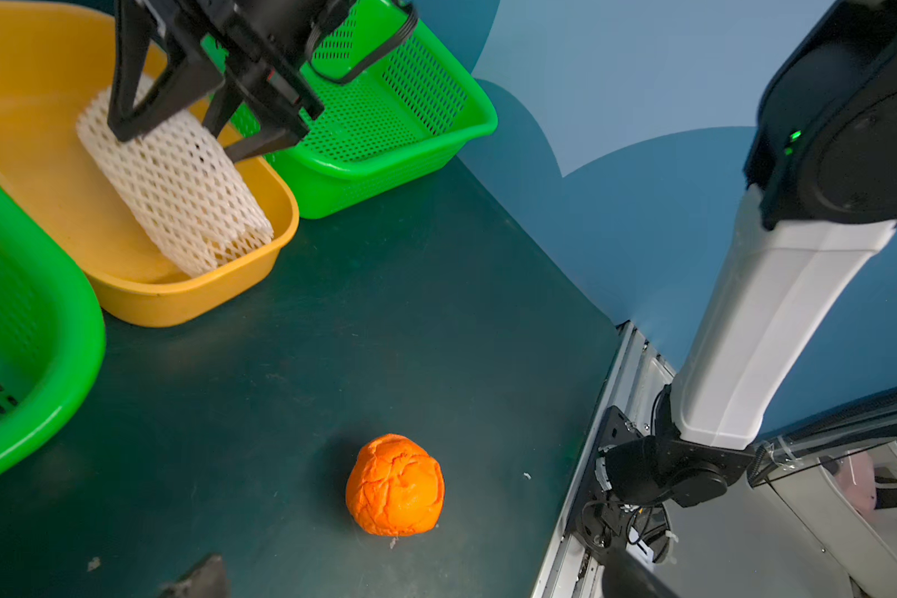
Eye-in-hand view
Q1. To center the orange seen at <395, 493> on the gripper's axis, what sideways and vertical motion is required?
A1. left: 0.6 inches, down: 4.4 inches

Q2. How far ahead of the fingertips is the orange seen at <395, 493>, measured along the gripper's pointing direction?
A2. 4.6 inches

